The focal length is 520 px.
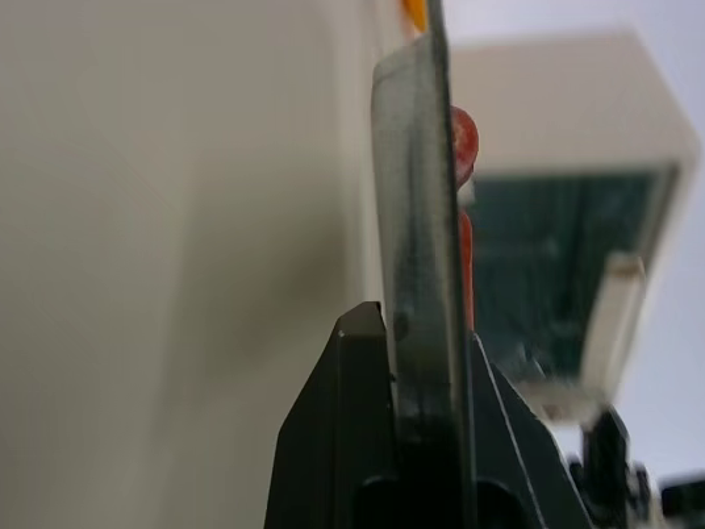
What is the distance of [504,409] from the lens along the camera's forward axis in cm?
6.7

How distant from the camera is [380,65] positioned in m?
0.065

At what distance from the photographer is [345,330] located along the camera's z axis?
7.8 cm

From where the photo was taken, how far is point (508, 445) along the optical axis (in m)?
0.063

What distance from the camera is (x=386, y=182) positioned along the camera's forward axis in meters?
0.063

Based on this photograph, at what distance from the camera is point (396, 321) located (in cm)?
6.0

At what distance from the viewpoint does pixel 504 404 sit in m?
0.068

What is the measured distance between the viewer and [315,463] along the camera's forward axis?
6.1 centimetres

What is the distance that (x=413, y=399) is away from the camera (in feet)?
0.194
